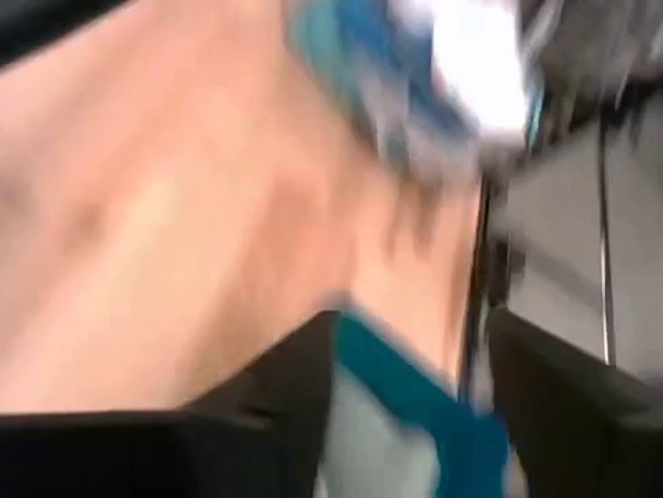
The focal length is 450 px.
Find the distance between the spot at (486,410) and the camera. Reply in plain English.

The spot at (486,410) sits about 348 mm away.

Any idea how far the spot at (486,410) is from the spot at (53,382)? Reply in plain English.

About 301 mm.

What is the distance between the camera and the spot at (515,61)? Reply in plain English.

The camera is 418 mm from the spot at (515,61).

